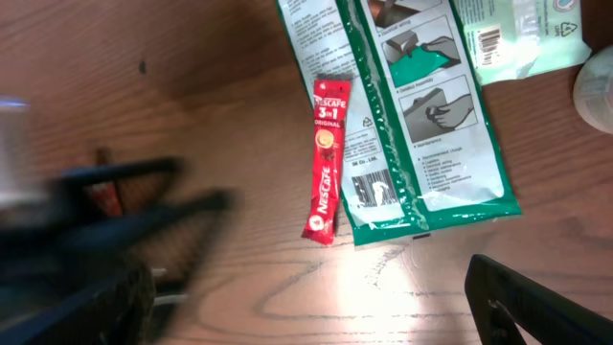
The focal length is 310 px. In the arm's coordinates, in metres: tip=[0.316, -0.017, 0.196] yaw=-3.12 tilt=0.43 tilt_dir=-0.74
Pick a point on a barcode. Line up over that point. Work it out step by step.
Barcode: pixel (375, 191)
Where the gripper would land: (374, 182)
Offset right in the picture ≈ 0.002 m
Offset up in the picture ≈ -0.008 m
Picture right, in the arm's axes = (cos(yaw), sin(yaw)) = (cos(-3.12), sin(-3.12)) = (-1.000, -0.022)
Picture up, in the arm's axes = (-sin(yaw), cos(yaw)) = (0.022, -1.000)
Move = offset right × picture right + offset up × picture up = 0.002 × (-1.000, -0.022) + (-0.008) × (0.022, -1.000) = (-0.002, 0.008) m
Target = tip + move = (0.316, -0.017) + (-0.002, 0.008) = (0.314, -0.009) m
Length of the move = √((-0.002)² + 0.008²) = 0.008 m
Lined up before moving (within 0.02 m)? 0.008 < 0.02, so yes
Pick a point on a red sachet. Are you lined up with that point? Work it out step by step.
Red sachet: pixel (332, 90)
Where the gripper would land: (374, 182)
Offset right in the picture ≈ -0.037 m
Offset up in the picture ≈ 0.081 m
Picture right, in the arm's axes = (cos(yaw), sin(yaw)) = (cos(-3.12), sin(-3.12)) = (-1.000, -0.022)
Picture up, in the arm's axes = (-sin(yaw), cos(yaw)) = (0.022, -1.000)
Move = offset right × picture right + offset up × picture up = -0.037 × (-1.000, -0.022) + 0.081 × (0.022, -1.000) = (0.039, -0.080) m
Target = tip + move = (0.316, -0.017) + (0.039, -0.080) = (0.355, -0.097) m
Length of the move = √(0.039² + (-0.080)²) = 0.089 m
Lined up (within 0.02 m)? 0.089 ≥ 0.02, so no
